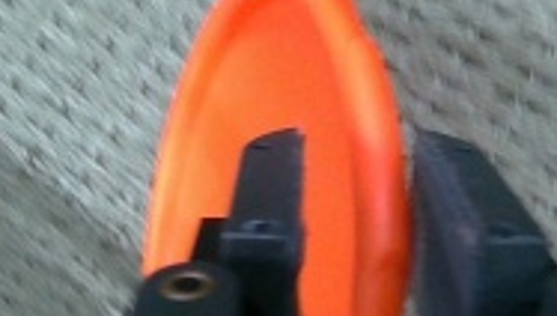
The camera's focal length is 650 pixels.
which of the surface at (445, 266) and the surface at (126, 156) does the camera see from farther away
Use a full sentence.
Of the surface at (445, 266) and the surface at (126, 156), the more remote from the camera is the surface at (126, 156).
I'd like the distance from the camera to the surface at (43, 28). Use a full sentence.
Seen from the camera, the surface at (43, 28) lies at a depth of 27.3 cm.
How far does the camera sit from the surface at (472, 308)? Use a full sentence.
The surface at (472, 308) appears at a camera distance of 7.4 cm.
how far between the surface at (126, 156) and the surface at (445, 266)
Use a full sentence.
In the real scene, the surface at (126, 156) and the surface at (445, 266) are separated by 18.7 cm, point to point.
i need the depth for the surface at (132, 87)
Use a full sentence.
Along the camera's viewing axis, the surface at (132, 87) is 25.6 cm out.
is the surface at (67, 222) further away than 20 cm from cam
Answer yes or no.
Yes
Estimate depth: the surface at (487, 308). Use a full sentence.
From the viewpoint of this photo, the surface at (487, 308) is 7.4 cm away.
